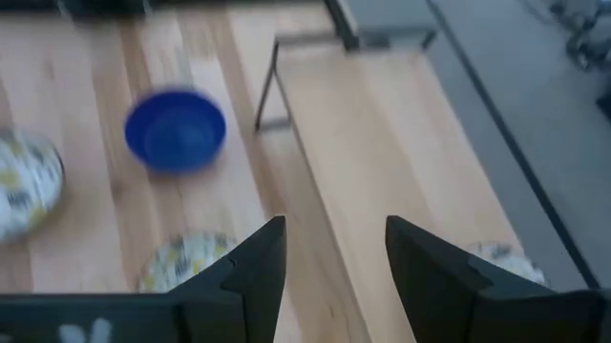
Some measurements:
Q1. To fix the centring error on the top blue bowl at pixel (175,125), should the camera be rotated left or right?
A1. left

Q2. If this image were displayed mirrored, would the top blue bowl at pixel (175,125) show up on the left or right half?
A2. right

